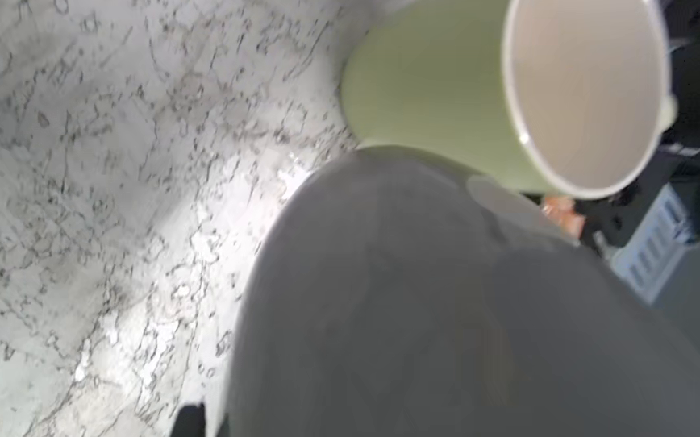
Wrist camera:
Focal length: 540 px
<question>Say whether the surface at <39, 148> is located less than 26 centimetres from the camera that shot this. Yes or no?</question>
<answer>Yes</answer>
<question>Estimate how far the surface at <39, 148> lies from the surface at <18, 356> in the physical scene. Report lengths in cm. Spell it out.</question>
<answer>Seven centimetres</answer>
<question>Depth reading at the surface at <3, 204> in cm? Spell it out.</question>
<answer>Eighteen centimetres</answer>
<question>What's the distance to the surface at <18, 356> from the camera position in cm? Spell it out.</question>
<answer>Nineteen centimetres</answer>
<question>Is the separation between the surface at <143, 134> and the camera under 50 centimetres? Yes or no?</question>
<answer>Yes</answer>
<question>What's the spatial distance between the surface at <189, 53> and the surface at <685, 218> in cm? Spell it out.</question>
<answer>Thirty-six centimetres</answer>
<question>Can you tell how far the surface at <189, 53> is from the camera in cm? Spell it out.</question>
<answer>Twenty-one centimetres</answer>
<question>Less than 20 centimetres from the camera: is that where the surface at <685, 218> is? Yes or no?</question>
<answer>No</answer>
